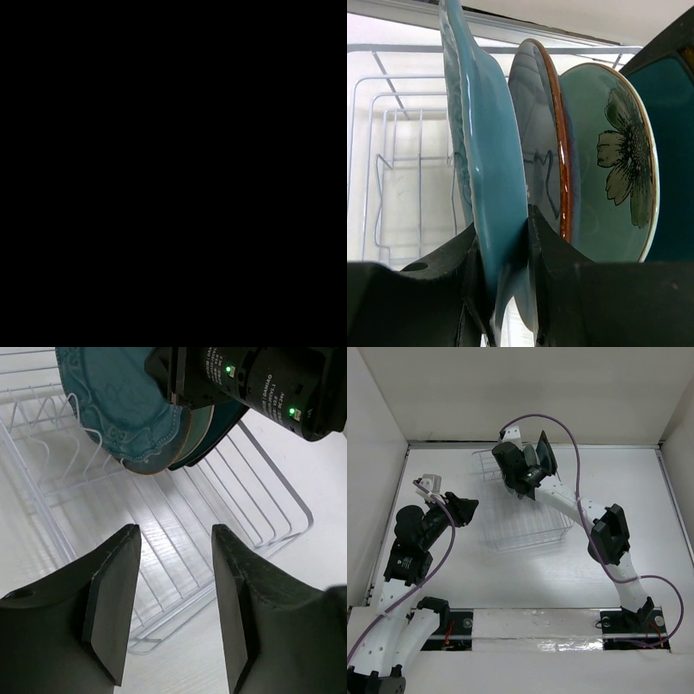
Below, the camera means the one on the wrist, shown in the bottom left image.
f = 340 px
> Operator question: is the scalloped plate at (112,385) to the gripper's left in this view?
Yes
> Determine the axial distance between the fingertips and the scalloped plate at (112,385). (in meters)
Approximately 0.258m
